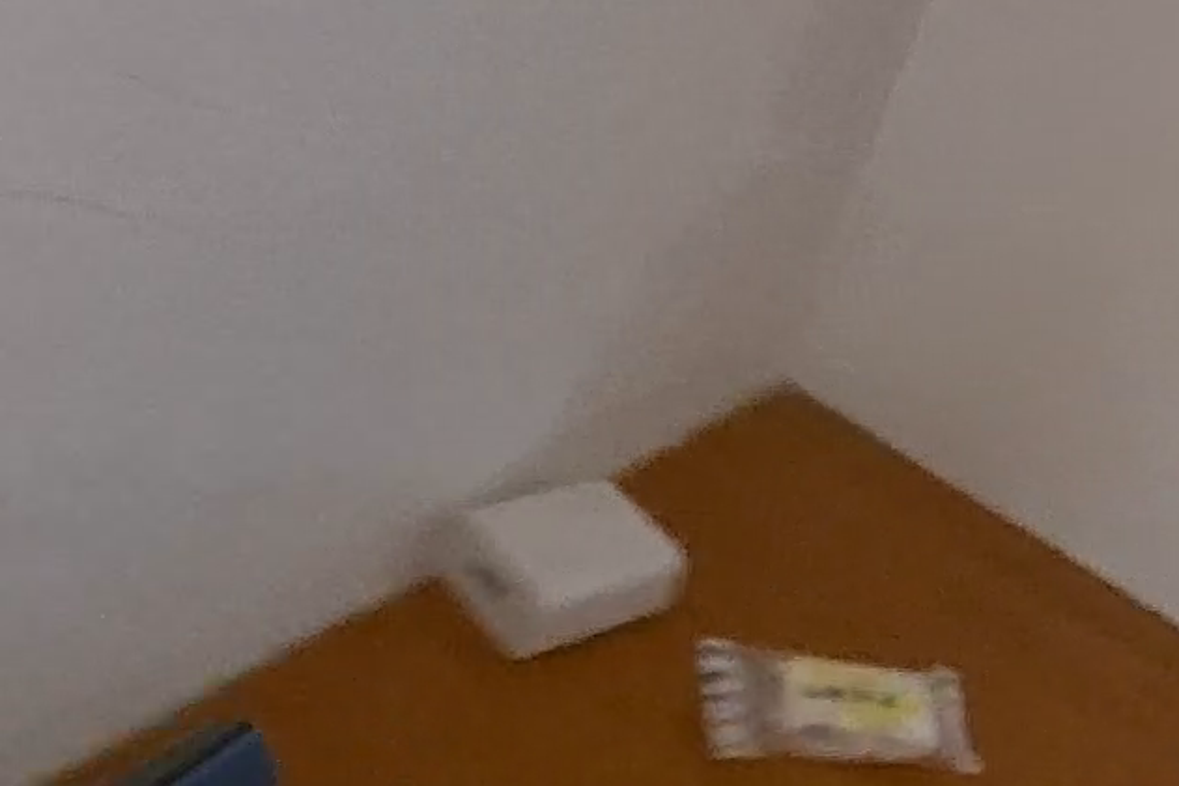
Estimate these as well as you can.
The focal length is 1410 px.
[INFO] the white block width estimate: 4.0 centimeters
[INFO] the white block z-depth: 34.7 centimeters
[INFO] the yellow-label packet distance to camera: 36.5 centimeters
